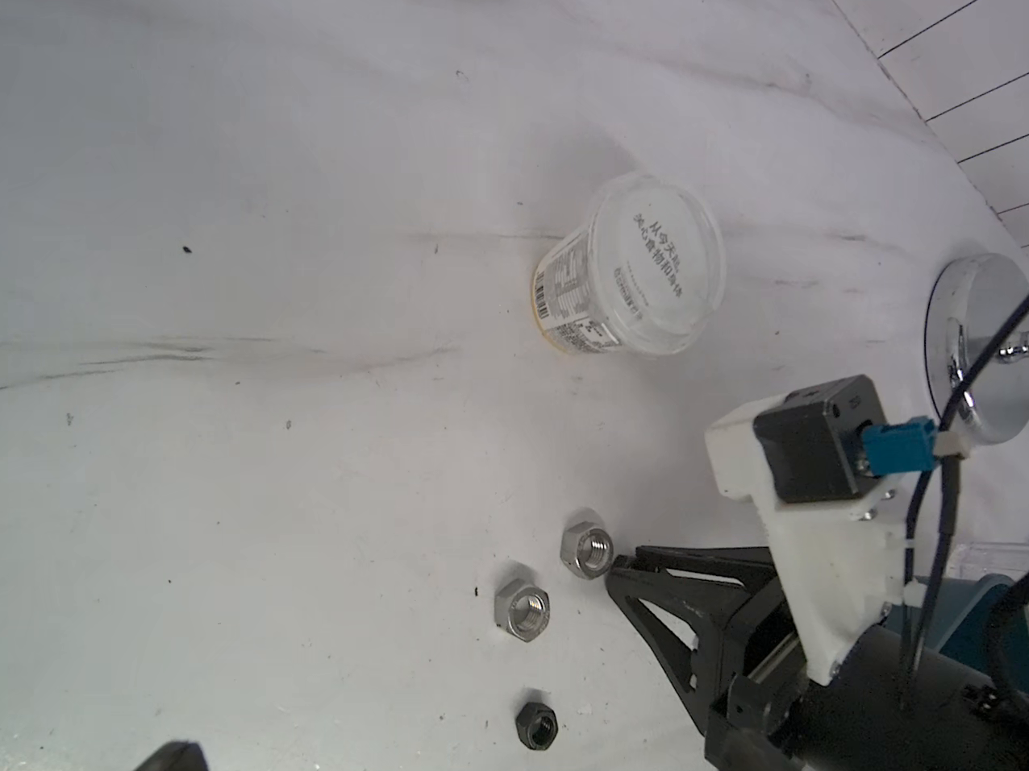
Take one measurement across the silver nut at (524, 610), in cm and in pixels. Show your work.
Actual span ≈ 2.9 cm
Edge pixels: (497, 594), (547, 624)
Apparent span = √((547 − 497)² + (624 − 594)²) = 58 px
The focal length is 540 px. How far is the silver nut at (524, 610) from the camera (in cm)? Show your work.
Depth = focal length × actual span / apparent span = 540 × 2.9 / 58 = 27.0 cm
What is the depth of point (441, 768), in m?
0.246
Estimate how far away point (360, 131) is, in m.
0.230
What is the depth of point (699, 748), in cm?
32.0
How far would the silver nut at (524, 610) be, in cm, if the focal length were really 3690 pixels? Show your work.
Depth = focal length × actual span / apparent span = 3690 × 2.9 / 58 = 184.5 cm
